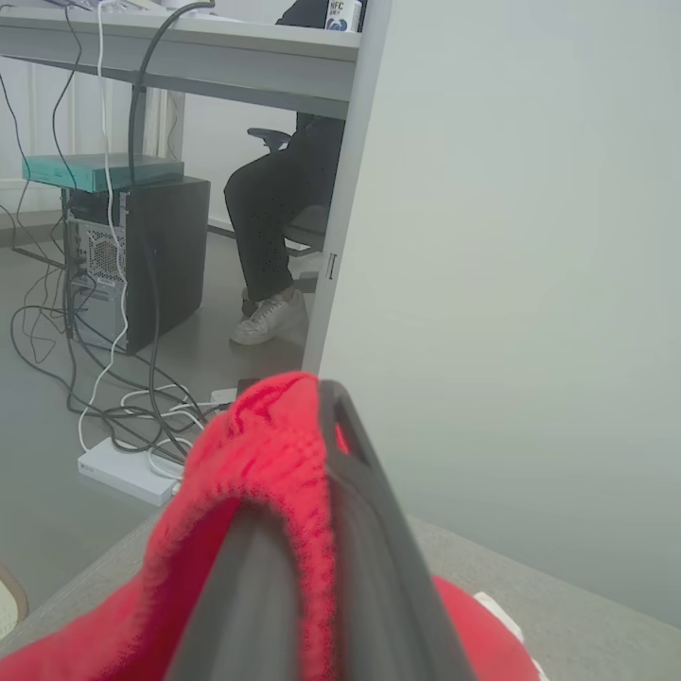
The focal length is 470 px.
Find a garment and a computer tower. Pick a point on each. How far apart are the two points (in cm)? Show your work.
Garment: pixel (284, 183), depth: about 145.0 cm
Computer tower: pixel (158, 209), depth: about 126.1 cm
Offset across the image: about 35.5 cm
Depth offset = 145.0 - 126.1 = 18.9 cm
Distance = sqrt(offset across the image^2 + depth offset^2) = sqrt(35.5^2 + 18.9^2) = 40.2 cm
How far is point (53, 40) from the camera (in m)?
0.77
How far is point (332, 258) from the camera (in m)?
0.62
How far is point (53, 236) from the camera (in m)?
2.18
